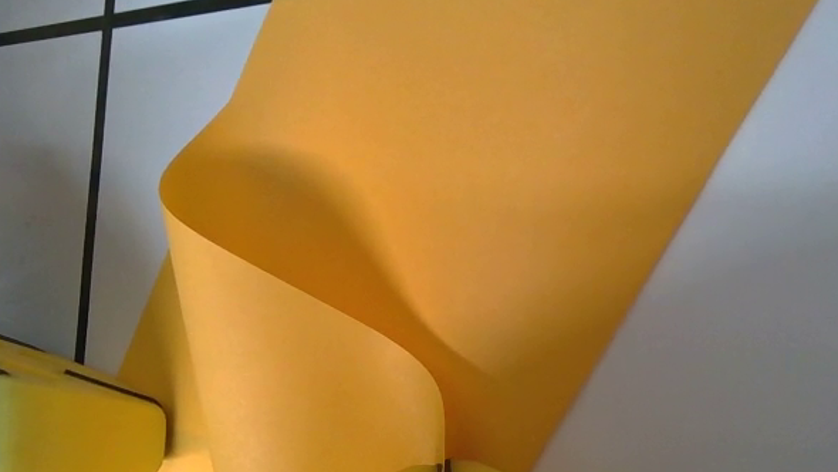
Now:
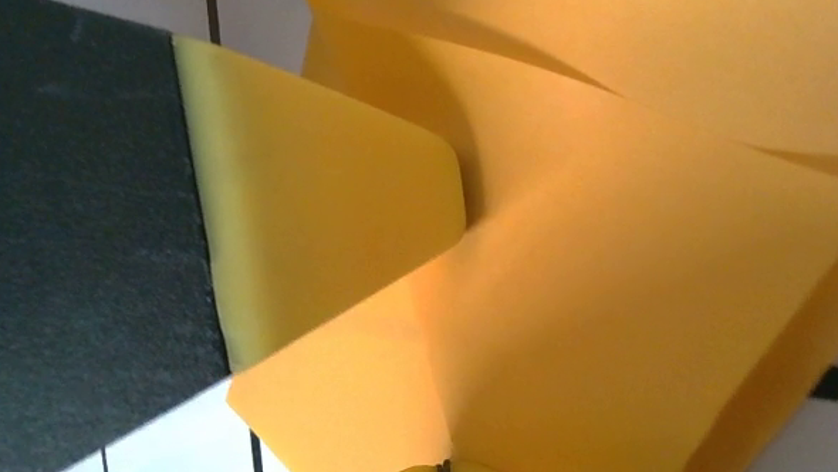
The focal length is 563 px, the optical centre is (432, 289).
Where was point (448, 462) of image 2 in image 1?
on the gripper
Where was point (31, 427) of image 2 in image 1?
out of view
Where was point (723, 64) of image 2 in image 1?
[447, 317]
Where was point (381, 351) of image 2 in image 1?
[200, 467]
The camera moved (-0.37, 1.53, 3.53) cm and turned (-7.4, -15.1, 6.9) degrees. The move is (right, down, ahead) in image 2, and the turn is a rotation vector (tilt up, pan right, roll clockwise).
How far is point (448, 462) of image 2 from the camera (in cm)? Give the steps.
In image 1: it moves with the camera, so can't triangulate
Estimated depth ≈ 8.9 cm
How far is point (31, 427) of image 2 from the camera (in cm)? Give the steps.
In image 1: out of view, so can't triangulate
Estimated depth ≈ 5.8 cm
